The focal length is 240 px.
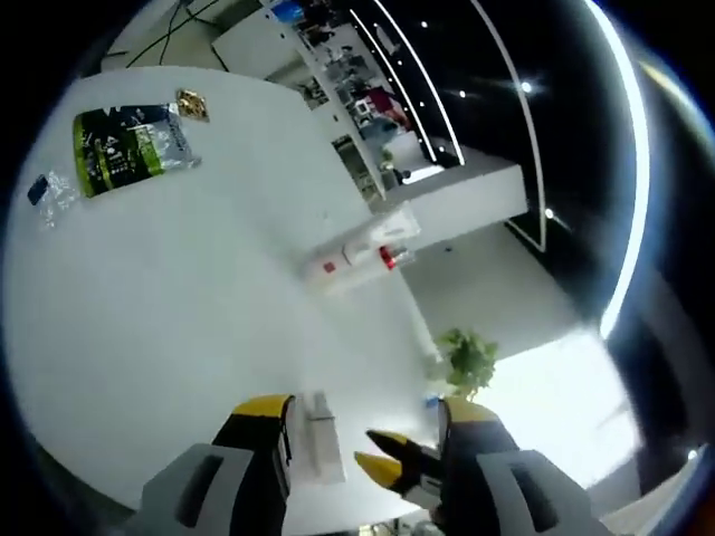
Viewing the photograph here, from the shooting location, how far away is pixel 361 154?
2119mm

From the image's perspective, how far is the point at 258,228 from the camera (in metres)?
0.282

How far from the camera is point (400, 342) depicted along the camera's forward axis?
775 mm

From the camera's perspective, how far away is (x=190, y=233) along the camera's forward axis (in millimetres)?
174

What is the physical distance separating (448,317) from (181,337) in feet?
9.791

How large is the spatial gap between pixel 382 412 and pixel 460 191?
262.9cm

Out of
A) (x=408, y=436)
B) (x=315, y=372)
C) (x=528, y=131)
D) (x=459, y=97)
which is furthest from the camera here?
(x=459, y=97)

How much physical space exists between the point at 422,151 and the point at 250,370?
6352mm

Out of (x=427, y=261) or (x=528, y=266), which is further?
(x=427, y=261)

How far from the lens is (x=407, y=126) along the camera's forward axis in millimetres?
4755

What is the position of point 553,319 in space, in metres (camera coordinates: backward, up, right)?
(-2.202, -0.343, 2.226)

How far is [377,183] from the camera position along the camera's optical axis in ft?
7.681

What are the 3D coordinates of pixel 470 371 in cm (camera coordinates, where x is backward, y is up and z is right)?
(-100.6, -37.9, 48.4)

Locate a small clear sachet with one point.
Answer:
(50, 190)

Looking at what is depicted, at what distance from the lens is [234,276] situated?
220 millimetres

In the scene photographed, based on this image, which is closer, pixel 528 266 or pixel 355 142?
pixel 355 142

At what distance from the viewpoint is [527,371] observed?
2046mm

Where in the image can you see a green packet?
[130, 152]

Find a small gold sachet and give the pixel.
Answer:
(190, 104)

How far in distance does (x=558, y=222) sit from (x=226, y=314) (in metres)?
3.418
